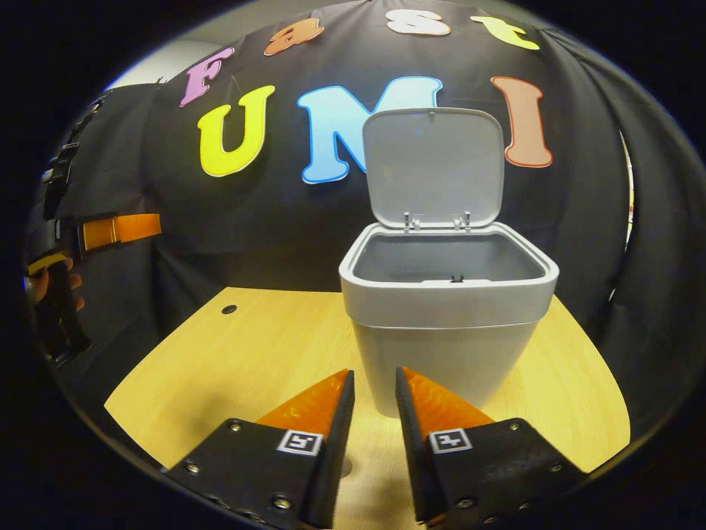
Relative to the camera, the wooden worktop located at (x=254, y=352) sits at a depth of 47.1 cm.
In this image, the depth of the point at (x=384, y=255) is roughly 36.3 cm.
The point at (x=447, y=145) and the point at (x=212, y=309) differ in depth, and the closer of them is the point at (x=447, y=145).
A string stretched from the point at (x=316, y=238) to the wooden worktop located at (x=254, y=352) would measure 36.0 cm.
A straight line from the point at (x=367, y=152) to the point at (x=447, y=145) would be 10.9 cm long.
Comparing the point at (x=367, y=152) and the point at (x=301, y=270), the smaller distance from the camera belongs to the point at (x=367, y=152).
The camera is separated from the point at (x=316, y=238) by 61.2 cm.
